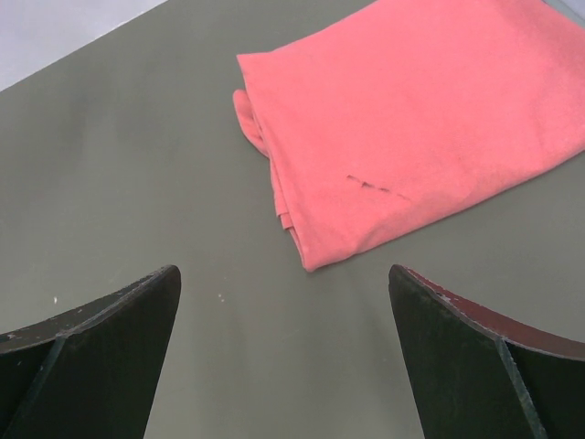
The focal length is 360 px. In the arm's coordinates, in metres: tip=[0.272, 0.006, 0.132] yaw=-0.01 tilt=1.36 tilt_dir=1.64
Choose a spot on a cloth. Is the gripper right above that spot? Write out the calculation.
Cloth: at (413, 110)
Spot straight below the gripper: (341, 326)
Offset right in the image ≈ 0.072 m
Offset up in the image ≈ 0.154 m
Image right, in the arm's axes = (cos(yaw), sin(yaw)) = (cos(-0.01), sin(-0.01)) = (1.000, -0.010)
Image up, in the arm's axes = (-sin(yaw), cos(yaw)) = (0.010, 1.000)
Move = offset right · image right + offset up · image up = 0.072 · (1.000, -0.010) + 0.154 · (0.010, 1.000) = (0.074, 0.153) m
Target = tip + move = (0.272, 0.006) + (0.074, 0.153) = (0.346, 0.159) m
Distance to move = √(0.074² + 0.153²) = 0.170 m
Lined up (within 0.02 m)? 0.170 ≥ 0.02, so no
